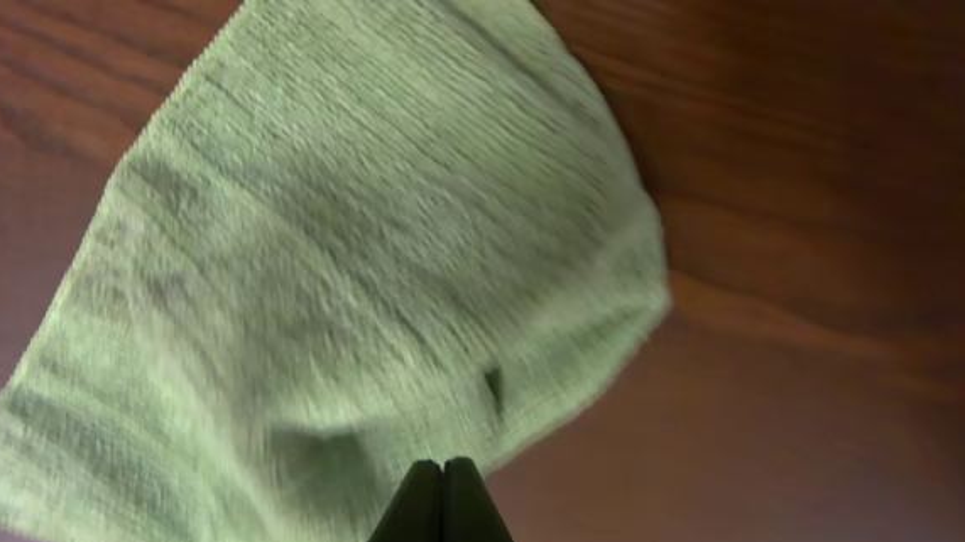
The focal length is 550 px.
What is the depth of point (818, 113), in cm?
20.3
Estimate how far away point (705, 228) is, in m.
0.21
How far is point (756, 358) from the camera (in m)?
0.21
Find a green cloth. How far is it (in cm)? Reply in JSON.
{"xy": [360, 296], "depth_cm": 20.1}
